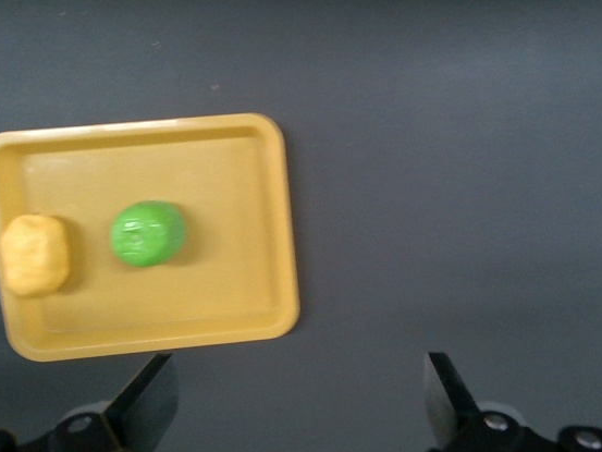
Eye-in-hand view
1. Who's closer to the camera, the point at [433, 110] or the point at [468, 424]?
the point at [468, 424]
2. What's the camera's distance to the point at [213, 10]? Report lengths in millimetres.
479 mm
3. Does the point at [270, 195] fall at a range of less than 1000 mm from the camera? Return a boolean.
true
